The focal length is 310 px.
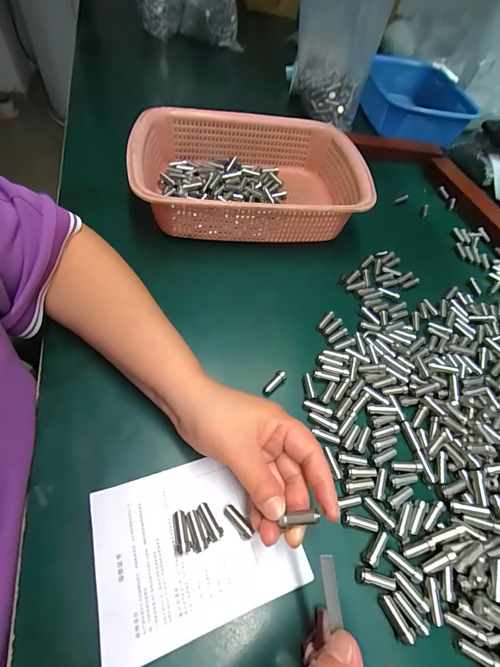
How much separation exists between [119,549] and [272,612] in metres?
0.11

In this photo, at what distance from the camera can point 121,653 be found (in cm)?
18.8

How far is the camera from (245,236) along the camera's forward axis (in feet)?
1.30

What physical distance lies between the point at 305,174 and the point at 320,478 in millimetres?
474

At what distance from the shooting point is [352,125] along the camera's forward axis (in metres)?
0.63

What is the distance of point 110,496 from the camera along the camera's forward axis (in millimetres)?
232

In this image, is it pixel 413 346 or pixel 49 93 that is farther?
pixel 49 93

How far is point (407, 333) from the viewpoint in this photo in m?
0.36

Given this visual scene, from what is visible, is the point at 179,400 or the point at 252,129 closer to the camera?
the point at 179,400

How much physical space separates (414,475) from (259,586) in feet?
0.51

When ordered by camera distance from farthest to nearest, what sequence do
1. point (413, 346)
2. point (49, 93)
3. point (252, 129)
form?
point (49, 93), point (252, 129), point (413, 346)

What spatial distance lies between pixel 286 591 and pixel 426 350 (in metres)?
0.27

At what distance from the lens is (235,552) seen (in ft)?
0.75

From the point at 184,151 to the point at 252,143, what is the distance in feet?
0.35

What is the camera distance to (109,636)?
0.630ft

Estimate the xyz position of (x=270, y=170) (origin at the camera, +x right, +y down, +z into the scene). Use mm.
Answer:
(33, -260, 502)

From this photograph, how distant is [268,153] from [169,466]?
47.7 cm

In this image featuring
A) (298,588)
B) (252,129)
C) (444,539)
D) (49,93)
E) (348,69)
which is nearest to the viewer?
(298,588)

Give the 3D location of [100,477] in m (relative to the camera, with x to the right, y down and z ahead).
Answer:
(-0.115, 0.111, 0.242)

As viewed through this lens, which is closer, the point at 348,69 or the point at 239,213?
the point at 239,213

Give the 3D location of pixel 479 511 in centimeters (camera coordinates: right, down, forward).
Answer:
(18.9, 14.6, 25.8)

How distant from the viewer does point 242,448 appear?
21.4 centimetres

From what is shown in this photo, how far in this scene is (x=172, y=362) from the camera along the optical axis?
237 millimetres
